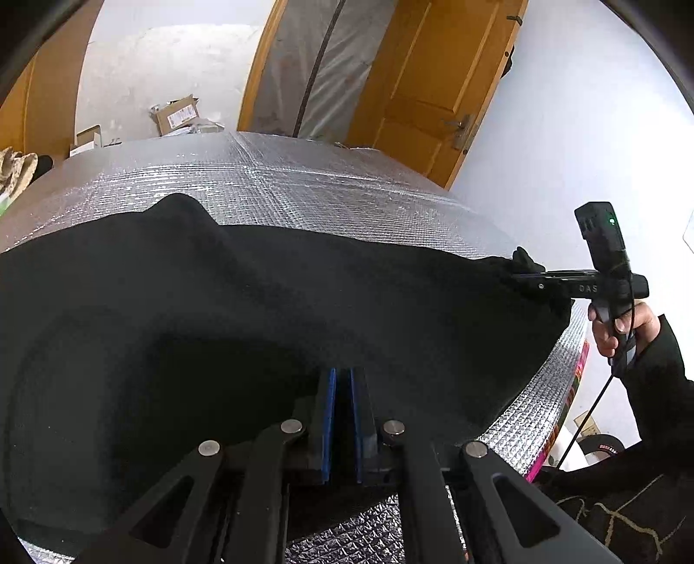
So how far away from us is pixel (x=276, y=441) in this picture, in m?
approx. 0.069 meters
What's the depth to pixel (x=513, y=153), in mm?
approx. 823 millimeters
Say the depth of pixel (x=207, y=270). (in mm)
approx. 140 millimeters
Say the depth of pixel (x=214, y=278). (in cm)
approx. 13.8 centimeters
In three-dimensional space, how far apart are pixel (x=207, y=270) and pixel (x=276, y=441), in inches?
approx. 4.3 inches
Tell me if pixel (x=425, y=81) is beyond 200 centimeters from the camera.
no
